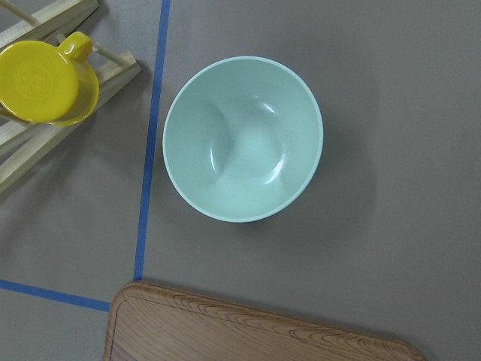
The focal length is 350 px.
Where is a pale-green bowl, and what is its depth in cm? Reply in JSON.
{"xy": [242, 138], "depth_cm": 33.5}
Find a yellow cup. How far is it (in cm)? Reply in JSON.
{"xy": [45, 83], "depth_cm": 29.1}
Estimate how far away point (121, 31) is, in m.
0.391
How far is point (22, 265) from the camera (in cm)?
40.6
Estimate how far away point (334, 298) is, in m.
0.305
